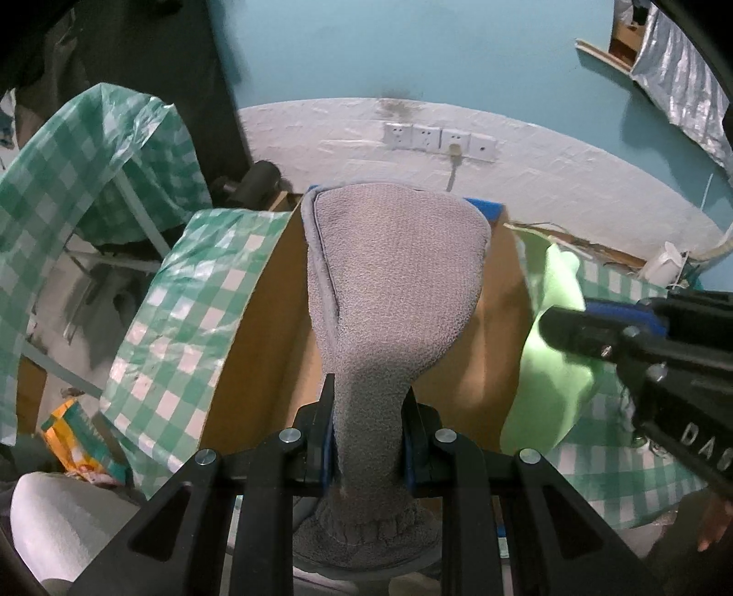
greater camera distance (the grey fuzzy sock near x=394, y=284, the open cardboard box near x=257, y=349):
The open cardboard box.
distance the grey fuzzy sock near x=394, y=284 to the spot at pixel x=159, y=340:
15.1 inches.
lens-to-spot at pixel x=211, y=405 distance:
6.7 inches.
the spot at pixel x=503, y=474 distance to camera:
2.5 inches.
